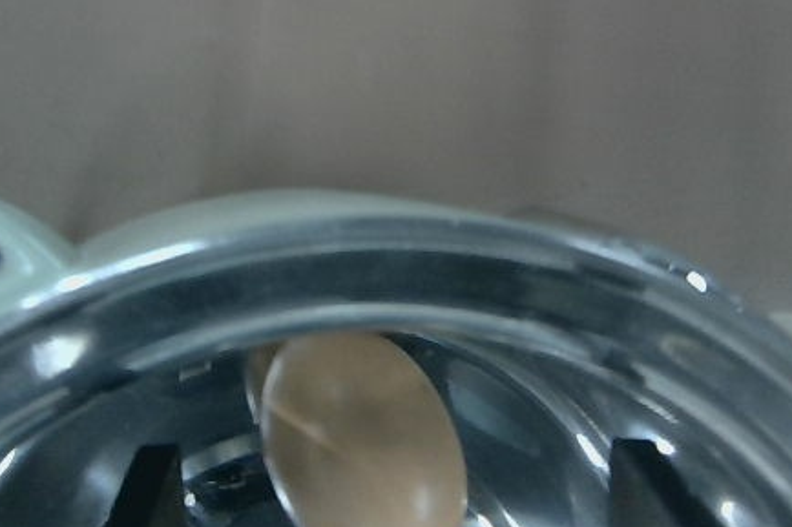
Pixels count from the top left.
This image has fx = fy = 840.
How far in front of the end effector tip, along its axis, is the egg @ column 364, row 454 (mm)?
32
